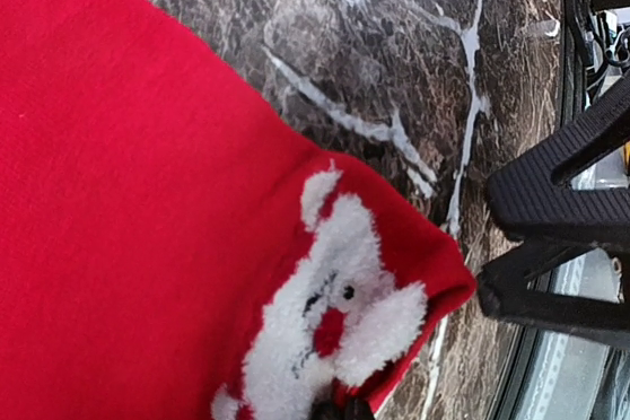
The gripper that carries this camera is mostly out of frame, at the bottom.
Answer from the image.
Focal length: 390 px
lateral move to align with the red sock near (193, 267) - Left: 26 mm.
